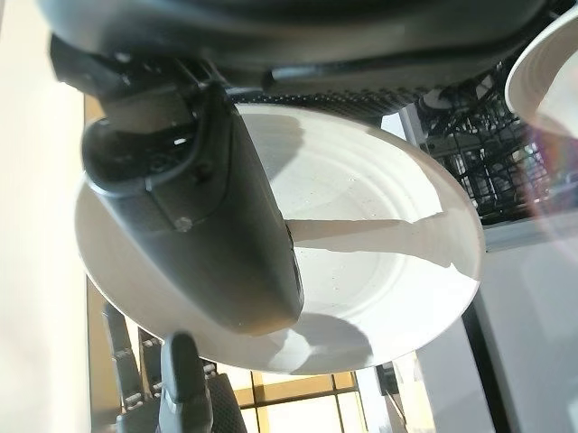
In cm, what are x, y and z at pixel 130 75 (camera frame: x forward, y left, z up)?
(4.8, 2.8, 2.6)

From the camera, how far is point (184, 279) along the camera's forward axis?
7.0 centimetres

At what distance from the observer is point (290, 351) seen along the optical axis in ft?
0.650

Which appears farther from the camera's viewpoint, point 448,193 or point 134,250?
point 134,250

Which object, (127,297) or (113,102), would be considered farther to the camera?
(127,297)

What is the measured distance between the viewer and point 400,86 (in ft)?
0.178

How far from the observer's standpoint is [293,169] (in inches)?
4.92

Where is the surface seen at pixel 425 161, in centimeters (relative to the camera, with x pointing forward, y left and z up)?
(9.7, -4.8, 2.2)

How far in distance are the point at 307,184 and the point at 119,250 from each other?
0.103 m

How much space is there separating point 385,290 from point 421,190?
0.077 m

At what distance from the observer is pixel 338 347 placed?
192mm

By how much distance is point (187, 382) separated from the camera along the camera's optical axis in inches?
5.87

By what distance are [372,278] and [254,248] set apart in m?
0.116

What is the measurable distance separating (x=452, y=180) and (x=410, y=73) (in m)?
0.065

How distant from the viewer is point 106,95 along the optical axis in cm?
4.9

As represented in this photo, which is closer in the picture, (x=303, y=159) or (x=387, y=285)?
(x=303, y=159)

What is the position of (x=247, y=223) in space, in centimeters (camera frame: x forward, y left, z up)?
(6.5, 1.0, 0.0)

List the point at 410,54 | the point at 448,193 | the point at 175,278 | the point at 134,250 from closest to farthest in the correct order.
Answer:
1. the point at 410,54
2. the point at 175,278
3. the point at 448,193
4. the point at 134,250

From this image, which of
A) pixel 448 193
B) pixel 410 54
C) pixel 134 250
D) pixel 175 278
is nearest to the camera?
pixel 410 54

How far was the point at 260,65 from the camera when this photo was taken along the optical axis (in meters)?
0.049

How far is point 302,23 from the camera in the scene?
0.131ft
